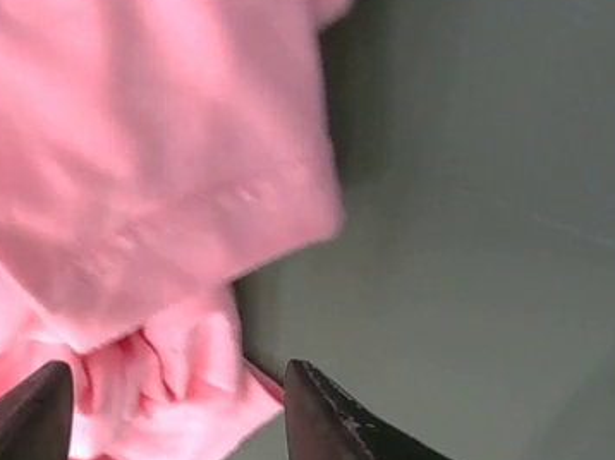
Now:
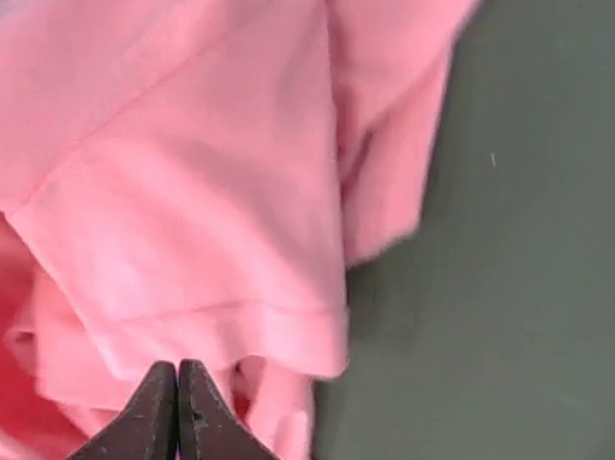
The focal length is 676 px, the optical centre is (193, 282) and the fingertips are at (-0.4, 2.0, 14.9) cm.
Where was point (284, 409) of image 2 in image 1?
[193, 316]
